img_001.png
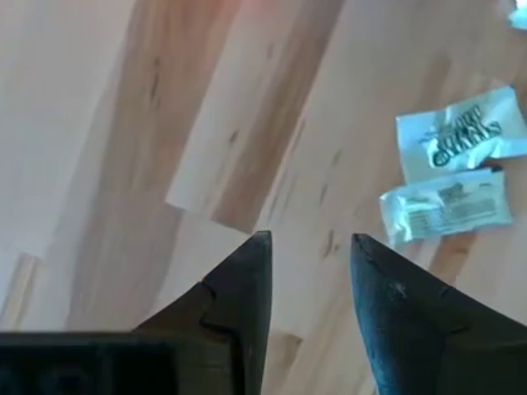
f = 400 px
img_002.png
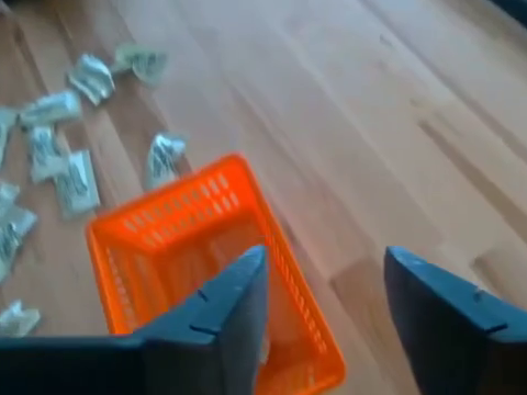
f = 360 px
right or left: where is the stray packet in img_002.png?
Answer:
left
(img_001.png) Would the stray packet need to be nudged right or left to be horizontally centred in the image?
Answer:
left
